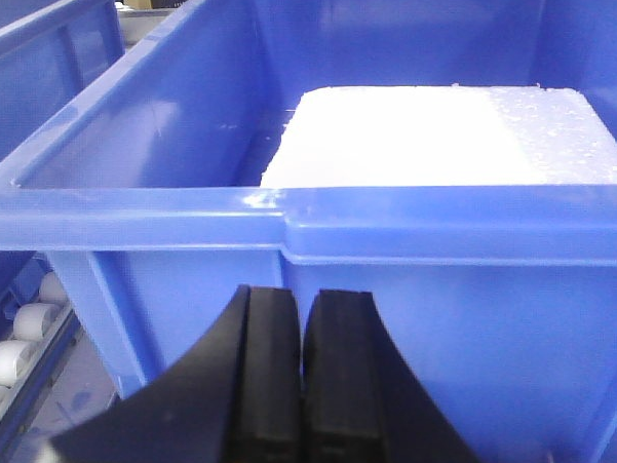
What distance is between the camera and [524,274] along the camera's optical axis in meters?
0.178

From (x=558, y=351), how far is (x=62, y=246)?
0.620ft

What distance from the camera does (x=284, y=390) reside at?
8.4 centimetres

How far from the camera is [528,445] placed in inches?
9.77

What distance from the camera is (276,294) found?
0.370ft

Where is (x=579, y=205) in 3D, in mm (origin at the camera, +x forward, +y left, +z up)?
(152, -79, 8)

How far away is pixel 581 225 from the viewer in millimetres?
146

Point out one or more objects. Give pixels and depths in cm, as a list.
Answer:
- large blue crate [280, 225]: 15.6 cm
- white foam slab [445, 138]: 38.6 cm

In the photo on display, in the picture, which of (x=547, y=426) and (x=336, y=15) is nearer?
(x=547, y=426)

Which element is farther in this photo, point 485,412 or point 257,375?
point 485,412

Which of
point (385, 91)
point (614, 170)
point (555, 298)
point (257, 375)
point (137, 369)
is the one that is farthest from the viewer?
point (385, 91)

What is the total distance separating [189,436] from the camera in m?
0.068

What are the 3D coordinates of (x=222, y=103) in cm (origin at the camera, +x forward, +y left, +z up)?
(44.3, 7.6, 11.4)

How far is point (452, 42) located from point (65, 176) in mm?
481

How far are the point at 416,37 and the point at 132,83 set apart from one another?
39.2 centimetres

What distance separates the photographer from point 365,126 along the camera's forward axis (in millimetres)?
410

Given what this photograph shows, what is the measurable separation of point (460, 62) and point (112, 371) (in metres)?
0.500

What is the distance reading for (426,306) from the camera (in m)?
0.192
